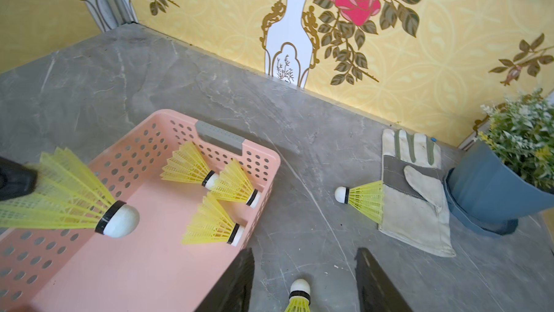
Operator: With the gripper at the image centre, which of its sides is less likely to bump the potted plant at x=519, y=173, left or right?
Robot: left
Operator: Which side of centre, right or left, is the only one the shuttlecock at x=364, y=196 is present in?
Robot: right
Operator: If I add a logo on one half, which half keeps it off the potted plant, right or left?
Robot: left
